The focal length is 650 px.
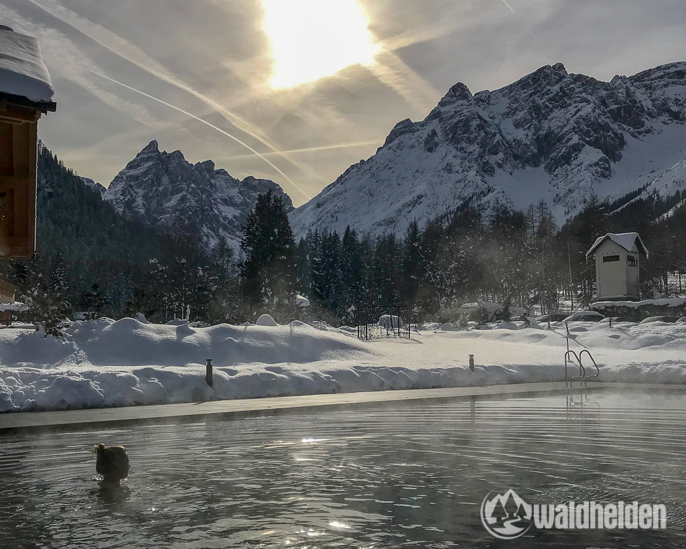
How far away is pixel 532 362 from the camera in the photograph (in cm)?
2633

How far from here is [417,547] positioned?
5777 millimetres

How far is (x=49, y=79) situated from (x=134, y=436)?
681 centimetres

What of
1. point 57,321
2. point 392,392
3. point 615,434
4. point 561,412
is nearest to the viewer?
point 615,434

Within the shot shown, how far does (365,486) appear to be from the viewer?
8.25m

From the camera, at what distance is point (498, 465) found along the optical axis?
941 centimetres

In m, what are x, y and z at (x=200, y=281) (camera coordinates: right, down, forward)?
(-13.87, 0.65, 62.94)

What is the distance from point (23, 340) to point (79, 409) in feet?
31.4

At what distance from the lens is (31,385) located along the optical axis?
16281 millimetres

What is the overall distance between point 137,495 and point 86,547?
2162 mm

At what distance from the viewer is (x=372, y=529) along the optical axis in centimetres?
639

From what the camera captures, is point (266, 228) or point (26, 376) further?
point (266, 228)

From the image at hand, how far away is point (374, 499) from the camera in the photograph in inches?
300

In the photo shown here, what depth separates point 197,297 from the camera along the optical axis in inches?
2130

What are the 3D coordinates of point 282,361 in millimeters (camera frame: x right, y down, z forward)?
(-2249, 3230, 23969)

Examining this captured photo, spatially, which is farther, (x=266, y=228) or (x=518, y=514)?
(x=266, y=228)

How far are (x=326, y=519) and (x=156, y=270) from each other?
7413 cm

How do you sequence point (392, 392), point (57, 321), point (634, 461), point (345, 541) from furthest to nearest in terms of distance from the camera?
point (57, 321) → point (392, 392) → point (634, 461) → point (345, 541)

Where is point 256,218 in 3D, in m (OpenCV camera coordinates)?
(-7.24, -4.73, 54.34)

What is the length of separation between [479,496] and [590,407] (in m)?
10.6

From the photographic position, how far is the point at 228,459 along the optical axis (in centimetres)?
1023

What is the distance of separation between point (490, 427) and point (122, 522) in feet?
28.0

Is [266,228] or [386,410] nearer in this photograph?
[386,410]
